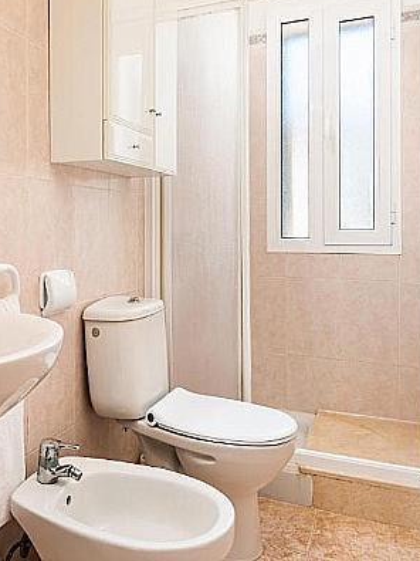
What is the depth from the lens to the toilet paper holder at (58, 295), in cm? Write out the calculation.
Edges: (58, 268), (58, 314)
True span across the view ≈ 13.9 cm
Apparent span = 314 − 268 = 46 px
Focal length ≈ 590 px
Distance from the camera = focal length × true span ÷ apparent span = 590 × 13.9 ÷ 46 = 178.3 cm
